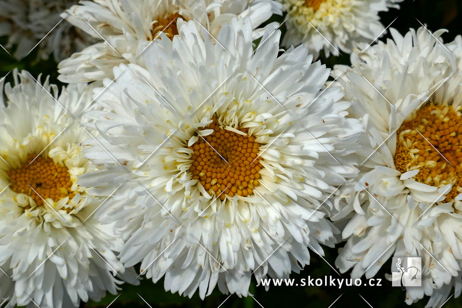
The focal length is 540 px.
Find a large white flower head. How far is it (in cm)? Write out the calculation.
Location: (220, 159)
Edges: (169, 289), (273, 30)
Span in pixels = √((273 − 169)² + (289 − 30)²) = 279 px
True span ≈ 8.9 cm
Depth = focal length × true span ÷ span in pixels = 540 × 8.9 ÷ 279 = 17.2 cm
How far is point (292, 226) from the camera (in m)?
0.17
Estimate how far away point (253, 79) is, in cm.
17.0
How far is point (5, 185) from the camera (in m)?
0.19
